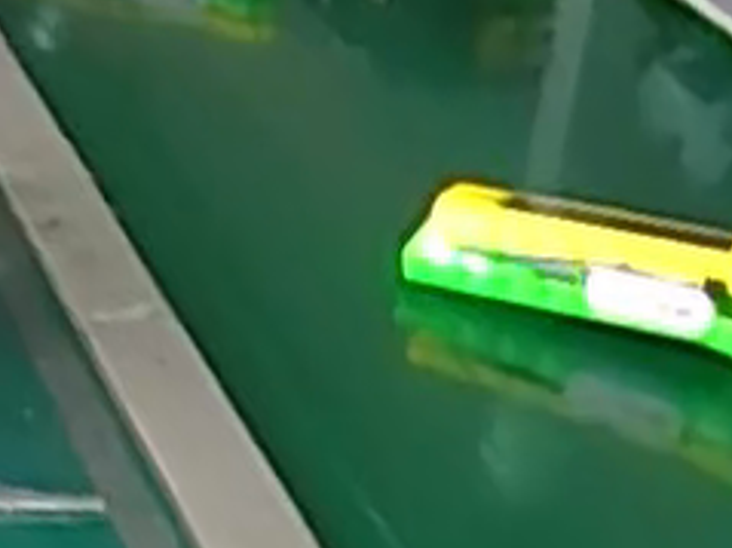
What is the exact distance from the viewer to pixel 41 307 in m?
0.763

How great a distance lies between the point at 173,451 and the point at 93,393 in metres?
0.034

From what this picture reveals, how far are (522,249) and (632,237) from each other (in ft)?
0.146

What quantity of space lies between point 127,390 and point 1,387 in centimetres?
4.4

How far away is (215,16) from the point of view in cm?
111.4

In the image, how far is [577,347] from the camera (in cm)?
81.1

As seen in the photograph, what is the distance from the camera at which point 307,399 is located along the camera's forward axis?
1.315 metres

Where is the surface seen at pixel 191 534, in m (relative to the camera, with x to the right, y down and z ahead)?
(-0.055, 0.082, 0.643)

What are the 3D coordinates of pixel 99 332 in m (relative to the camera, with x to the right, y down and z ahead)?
(-0.098, 0.022, 0.750)

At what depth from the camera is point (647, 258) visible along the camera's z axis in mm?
786

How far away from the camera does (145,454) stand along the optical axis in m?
0.671

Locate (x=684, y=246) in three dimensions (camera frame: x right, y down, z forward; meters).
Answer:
(0.120, -0.011, 0.786)

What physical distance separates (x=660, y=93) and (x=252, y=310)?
0.283 m

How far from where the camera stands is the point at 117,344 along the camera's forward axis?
743 mm

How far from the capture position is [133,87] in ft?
3.843

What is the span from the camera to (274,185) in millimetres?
1187
